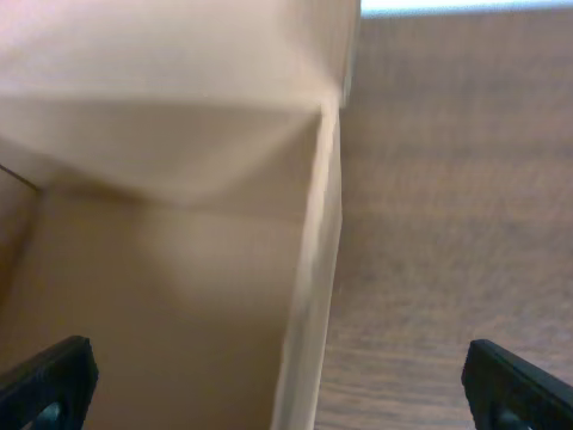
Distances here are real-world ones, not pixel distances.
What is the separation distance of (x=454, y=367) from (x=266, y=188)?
119 millimetres

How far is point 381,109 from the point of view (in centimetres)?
23.3

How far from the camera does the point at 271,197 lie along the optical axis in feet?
0.625

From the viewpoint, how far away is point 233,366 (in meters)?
0.190

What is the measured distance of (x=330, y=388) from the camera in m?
0.181

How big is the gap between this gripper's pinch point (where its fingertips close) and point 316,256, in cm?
2.8

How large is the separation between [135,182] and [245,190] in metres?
0.062

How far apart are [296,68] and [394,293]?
4.72 inches

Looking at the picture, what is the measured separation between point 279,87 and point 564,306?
0.540ft

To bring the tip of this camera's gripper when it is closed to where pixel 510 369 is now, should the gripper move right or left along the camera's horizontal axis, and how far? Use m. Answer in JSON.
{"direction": "right", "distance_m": 0.046}

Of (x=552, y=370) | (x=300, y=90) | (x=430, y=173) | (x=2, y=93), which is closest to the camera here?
(x=300, y=90)

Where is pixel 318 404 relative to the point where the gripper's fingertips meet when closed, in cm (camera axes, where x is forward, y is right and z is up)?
(8.3, 1.6, -5.3)

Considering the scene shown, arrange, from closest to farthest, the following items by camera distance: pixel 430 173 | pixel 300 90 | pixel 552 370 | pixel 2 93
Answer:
pixel 300 90 < pixel 2 93 < pixel 552 370 < pixel 430 173

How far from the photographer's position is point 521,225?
0.644 ft

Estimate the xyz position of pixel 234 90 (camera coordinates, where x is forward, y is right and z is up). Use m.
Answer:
(0.127, -0.017, 0.041)

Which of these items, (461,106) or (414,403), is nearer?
(414,403)

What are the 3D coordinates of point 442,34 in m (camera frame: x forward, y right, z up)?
(0.248, 0.100, 0.116)

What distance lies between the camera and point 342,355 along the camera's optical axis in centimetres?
18.5

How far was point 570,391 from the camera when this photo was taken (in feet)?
0.222

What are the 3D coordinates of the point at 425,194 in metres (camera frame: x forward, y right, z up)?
(0.210, 0.075, 0.011)

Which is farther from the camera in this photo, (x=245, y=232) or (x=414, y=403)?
(x=245, y=232)

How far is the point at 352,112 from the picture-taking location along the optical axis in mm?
235

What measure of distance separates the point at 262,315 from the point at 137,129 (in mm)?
107

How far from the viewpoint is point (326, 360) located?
185 millimetres

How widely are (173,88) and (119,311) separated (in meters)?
0.133

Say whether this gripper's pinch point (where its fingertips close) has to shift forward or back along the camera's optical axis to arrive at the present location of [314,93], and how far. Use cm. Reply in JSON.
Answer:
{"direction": "forward", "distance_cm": 2.8}

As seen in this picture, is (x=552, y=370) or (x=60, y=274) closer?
(x=552, y=370)
